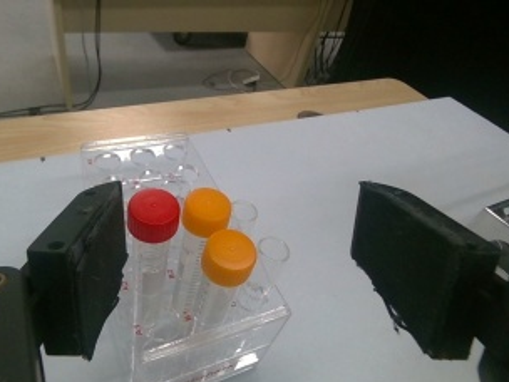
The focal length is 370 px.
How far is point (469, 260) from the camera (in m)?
0.067
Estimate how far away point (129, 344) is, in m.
0.163
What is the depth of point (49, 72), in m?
1.819
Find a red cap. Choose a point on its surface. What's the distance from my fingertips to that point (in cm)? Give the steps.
Where the fingertips would meet: pixel (234, 207), depth ~ 11.2 cm
Red cap: pixel (154, 208), depth ~ 14.3 cm
Ahead = object depth - fingertip depth = 14.3 - 11.2 = 3.1 cm
Right of the fingertips ~ -2.9 cm
Down from the fingertips ~ 0.1 cm
Straight-line distance = sqrt(ahead**2 + right**2 + down**2) = sqrt(3.1**2 + (-2.9)**2 + 0.1**2) = 4.2 cm
